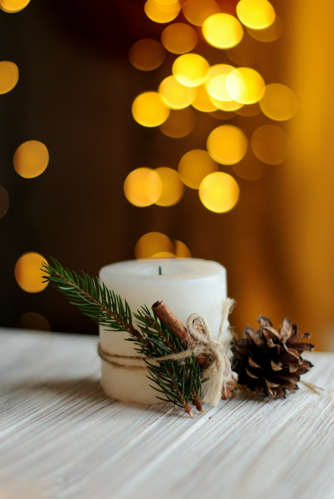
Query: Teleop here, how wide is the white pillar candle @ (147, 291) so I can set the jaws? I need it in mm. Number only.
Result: 74
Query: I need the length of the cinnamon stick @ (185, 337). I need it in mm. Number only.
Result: 63
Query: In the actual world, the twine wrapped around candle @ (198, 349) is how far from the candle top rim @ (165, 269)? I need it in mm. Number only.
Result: 67
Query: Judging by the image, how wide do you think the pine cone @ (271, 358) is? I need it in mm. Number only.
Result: 44
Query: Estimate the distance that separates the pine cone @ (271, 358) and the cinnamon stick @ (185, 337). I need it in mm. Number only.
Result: 50
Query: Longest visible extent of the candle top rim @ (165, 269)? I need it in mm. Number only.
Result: 74
